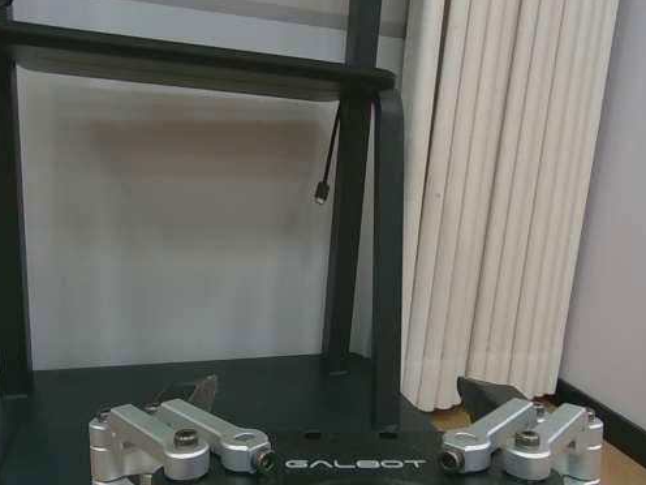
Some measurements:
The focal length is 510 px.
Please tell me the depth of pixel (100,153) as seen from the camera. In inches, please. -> 33.3
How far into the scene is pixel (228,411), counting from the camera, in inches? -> 30.0
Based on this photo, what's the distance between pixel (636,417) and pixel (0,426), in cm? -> 103.2
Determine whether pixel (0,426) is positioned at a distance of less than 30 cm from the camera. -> nope
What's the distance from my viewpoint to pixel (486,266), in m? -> 0.948
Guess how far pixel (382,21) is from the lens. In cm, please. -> 95.2
